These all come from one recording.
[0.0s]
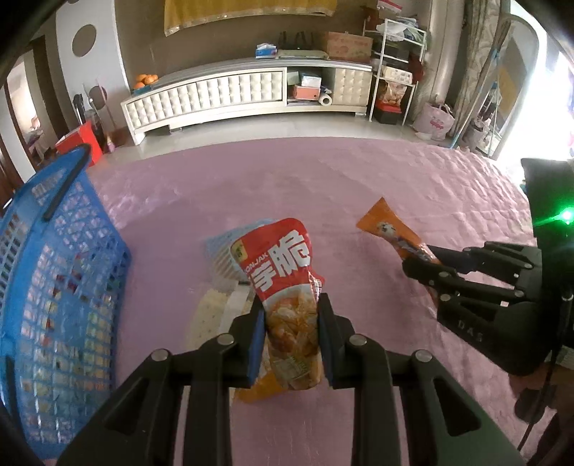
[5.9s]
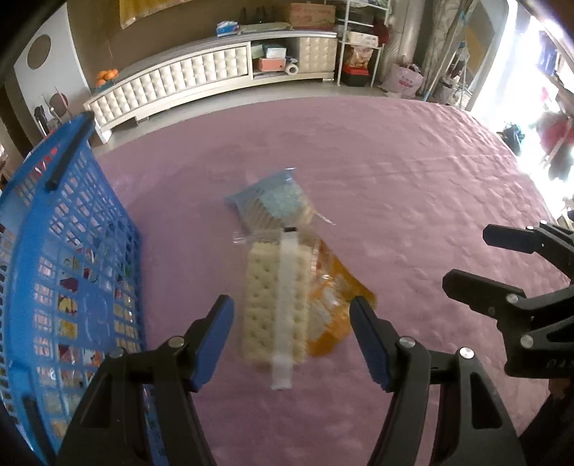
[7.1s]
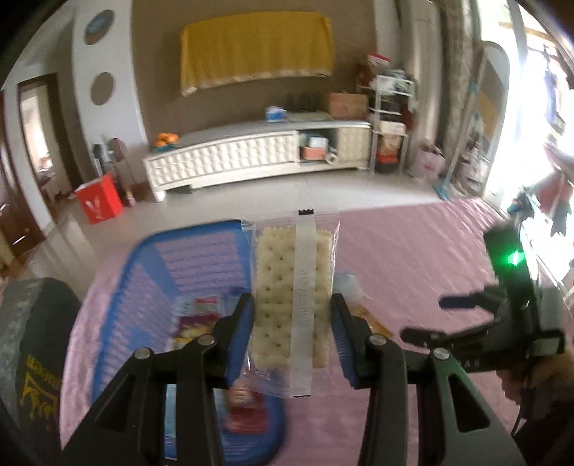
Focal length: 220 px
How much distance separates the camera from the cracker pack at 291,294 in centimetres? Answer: about 11.3cm
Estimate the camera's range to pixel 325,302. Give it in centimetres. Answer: about 11.3cm
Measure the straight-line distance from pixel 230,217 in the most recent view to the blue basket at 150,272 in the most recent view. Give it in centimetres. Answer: about 110.0cm
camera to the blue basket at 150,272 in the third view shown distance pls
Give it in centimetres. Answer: about 24.4cm
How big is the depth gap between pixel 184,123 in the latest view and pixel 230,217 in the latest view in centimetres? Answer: about 20.0cm
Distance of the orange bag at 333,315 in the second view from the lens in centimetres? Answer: about 14.8cm
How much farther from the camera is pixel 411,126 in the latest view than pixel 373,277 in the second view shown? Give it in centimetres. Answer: 124.2cm
